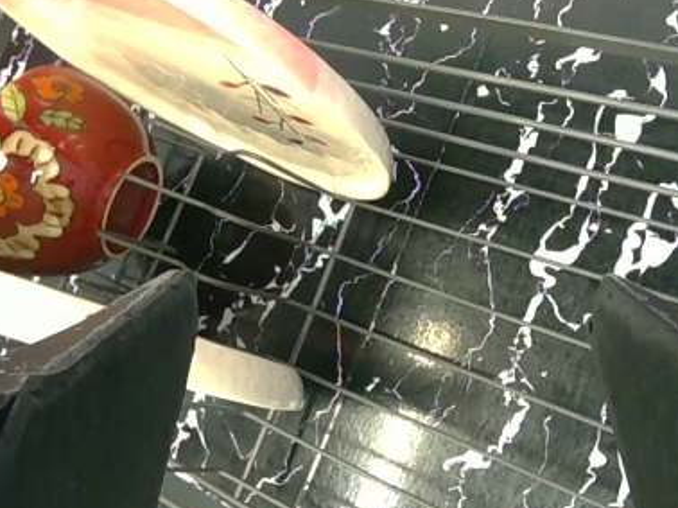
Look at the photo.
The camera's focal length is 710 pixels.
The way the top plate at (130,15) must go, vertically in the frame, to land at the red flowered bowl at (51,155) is down.
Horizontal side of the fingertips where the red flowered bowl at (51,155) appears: left
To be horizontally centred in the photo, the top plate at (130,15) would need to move right.
